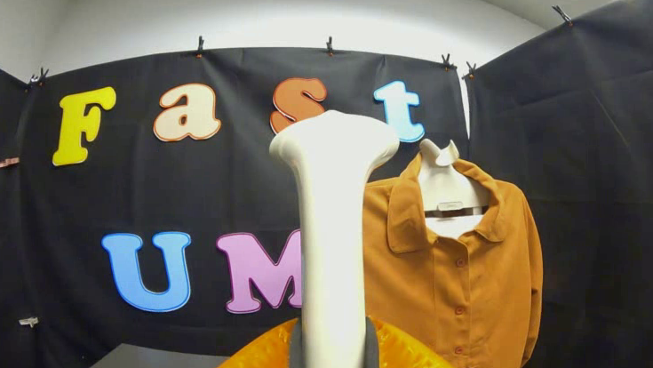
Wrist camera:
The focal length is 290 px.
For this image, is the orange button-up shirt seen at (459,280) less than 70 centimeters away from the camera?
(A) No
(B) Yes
(B)

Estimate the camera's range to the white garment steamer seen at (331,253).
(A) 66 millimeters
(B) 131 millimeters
(B)

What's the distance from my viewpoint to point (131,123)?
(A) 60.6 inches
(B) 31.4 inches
(B)

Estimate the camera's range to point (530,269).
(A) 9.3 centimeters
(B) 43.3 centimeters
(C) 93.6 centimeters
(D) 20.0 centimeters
(B)

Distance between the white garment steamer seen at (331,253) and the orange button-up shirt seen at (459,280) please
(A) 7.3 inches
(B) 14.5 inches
(B)

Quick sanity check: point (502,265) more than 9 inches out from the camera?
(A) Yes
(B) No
(A)

